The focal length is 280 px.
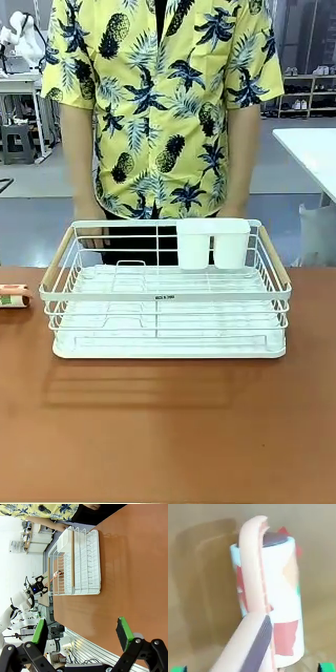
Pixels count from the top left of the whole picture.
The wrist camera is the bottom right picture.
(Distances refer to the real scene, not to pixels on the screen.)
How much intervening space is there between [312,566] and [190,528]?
0.404 ft

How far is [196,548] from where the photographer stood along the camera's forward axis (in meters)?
0.206

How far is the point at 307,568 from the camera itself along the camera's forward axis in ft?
0.854

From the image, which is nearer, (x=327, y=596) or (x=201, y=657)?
(x=201, y=657)

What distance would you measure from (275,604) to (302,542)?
3.21 inches

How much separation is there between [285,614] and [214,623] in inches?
2.44

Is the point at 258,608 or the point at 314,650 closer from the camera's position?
the point at 258,608

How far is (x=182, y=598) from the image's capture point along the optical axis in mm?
209

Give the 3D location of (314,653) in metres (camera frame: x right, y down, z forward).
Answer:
(0.068, 0.072, 0.293)

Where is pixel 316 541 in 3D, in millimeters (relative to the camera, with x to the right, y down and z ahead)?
(61, -45, 258)

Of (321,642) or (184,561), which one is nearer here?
(184,561)

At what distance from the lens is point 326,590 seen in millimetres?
279

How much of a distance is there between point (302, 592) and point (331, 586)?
1.54 inches

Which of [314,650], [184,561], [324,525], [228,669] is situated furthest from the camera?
[314,650]

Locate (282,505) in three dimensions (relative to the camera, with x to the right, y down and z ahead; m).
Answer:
(0.026, -0.071, 0.231)

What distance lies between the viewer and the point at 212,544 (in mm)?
211

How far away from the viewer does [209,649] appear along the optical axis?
9.10 inches

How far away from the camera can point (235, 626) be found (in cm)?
23.7

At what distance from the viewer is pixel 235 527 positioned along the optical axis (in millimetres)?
217

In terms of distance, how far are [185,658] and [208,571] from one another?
7.6 cm

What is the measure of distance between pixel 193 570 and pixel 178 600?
26mm

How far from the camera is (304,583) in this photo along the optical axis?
0.263m

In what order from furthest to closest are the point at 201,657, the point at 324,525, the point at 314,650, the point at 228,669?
1. the point at 314,650
2. the point at 324,525
3. the point at 201,657
4. the point at 228,669
